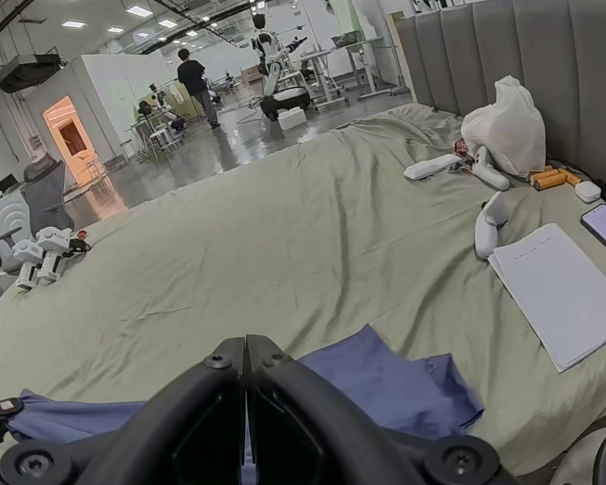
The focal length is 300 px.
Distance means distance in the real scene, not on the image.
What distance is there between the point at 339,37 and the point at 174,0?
551.1 centimetres

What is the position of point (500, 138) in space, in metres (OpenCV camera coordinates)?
(0.400, -0.188, 0.498)

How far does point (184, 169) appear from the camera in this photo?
141.26 inches

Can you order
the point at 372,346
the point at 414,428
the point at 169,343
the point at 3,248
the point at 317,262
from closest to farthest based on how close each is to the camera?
1. the point at 414,428
2. the point at 372,346
3. the point at 169,343
4. the point at 317,262
5. the point at 3,248

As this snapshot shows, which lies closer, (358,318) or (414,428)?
(414,428)

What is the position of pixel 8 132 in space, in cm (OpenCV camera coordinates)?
(-703.9, -252.3, 447.2)

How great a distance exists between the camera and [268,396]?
0.080m

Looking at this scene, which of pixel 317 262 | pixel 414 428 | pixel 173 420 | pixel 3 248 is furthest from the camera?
pixel 3 248

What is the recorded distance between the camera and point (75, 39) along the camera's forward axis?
183.13 inches

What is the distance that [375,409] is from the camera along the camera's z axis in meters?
0.299

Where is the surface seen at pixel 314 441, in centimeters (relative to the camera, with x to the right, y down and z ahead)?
(0.5, 4.9, 6.5)

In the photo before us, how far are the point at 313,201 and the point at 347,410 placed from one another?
26.59 inches

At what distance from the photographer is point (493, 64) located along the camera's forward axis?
573 millimetres

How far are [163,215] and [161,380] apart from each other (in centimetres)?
72.0

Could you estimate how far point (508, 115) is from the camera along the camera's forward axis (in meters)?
0.466

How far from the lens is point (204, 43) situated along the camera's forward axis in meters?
5.867

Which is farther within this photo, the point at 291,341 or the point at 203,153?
the point at 203,153

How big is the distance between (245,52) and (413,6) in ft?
17.402

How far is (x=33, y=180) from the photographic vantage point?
1.706 m

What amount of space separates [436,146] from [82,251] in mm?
1257

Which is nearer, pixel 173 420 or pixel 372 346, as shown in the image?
pixel 173 420

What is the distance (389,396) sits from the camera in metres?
0.307

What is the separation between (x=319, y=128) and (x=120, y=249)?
8.559 ft
